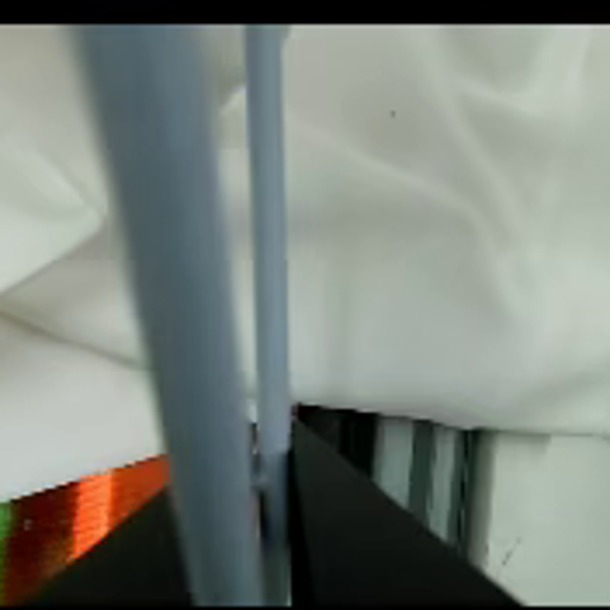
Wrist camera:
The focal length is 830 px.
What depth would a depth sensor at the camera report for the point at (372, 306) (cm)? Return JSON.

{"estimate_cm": 26.7}

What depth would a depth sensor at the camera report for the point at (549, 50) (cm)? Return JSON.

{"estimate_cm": 30.6}

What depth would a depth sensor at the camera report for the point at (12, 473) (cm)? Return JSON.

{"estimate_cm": 24.9}

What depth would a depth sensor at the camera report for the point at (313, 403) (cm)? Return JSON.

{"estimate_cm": 27.3}

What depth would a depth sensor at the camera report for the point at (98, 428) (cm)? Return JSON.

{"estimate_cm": 25.9}

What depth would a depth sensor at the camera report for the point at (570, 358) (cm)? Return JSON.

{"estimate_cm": 27.4}

